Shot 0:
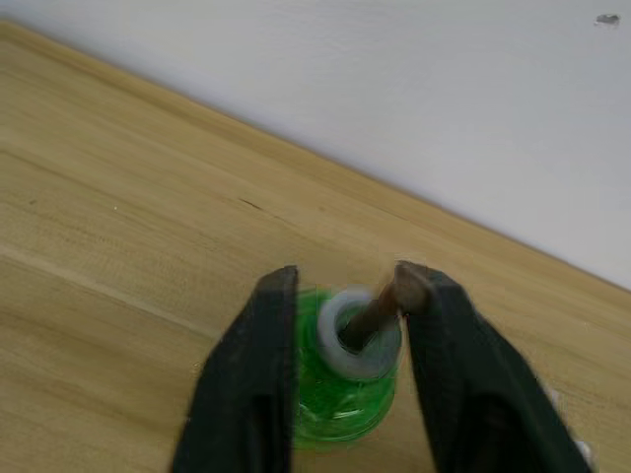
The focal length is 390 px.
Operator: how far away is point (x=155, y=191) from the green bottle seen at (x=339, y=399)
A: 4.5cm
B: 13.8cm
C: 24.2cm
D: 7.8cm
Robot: B
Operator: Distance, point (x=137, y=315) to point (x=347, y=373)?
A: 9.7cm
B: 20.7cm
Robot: A
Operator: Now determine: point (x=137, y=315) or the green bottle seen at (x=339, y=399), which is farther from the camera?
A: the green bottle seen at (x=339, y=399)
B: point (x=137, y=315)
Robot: B
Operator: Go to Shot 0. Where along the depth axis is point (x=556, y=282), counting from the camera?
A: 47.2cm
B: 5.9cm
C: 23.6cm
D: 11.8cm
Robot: C
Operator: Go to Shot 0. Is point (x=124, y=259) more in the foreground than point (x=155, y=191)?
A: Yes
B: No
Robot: A
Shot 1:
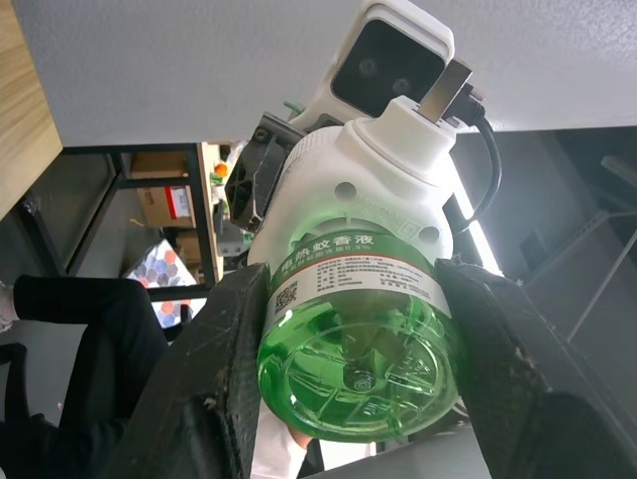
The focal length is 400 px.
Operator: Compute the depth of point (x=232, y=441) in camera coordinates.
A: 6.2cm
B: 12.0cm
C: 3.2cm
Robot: A
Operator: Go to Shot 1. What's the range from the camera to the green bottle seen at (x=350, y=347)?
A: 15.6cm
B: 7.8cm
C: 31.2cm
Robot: B
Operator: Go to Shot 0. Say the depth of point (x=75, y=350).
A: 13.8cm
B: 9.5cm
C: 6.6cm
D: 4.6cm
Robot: A
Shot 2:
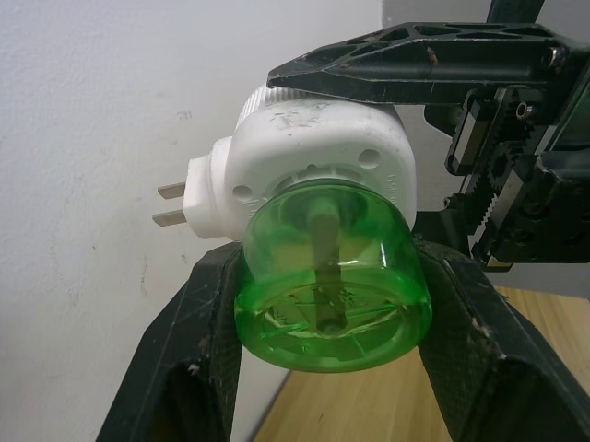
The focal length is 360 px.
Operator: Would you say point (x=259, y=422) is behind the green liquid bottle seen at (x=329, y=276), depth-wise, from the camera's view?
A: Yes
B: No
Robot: A
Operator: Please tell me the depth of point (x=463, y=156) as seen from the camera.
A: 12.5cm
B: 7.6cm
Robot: A
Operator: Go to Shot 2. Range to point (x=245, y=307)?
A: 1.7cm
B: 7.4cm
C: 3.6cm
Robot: B
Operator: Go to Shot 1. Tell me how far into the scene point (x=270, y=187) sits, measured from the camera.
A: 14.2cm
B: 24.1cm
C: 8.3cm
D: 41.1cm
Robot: A
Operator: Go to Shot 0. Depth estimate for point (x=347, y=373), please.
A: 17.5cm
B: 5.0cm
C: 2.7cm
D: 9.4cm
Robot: D
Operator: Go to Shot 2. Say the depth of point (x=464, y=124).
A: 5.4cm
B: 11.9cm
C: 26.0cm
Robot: B
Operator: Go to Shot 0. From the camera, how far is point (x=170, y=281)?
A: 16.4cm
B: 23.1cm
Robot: A
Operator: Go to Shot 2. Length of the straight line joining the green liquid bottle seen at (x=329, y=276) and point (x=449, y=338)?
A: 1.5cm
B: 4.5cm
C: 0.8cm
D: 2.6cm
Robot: D
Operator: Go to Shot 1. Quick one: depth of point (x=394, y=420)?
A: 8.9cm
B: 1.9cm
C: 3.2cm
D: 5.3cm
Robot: A
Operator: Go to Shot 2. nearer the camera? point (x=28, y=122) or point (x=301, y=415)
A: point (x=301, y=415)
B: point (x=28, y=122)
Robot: B
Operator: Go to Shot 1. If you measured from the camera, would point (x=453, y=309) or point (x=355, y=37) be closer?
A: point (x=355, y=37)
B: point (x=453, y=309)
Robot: B
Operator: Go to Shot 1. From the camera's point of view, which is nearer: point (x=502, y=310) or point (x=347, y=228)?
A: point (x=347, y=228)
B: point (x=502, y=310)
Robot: B
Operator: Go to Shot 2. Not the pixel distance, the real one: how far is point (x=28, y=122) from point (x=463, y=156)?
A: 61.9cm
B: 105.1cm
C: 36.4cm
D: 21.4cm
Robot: D
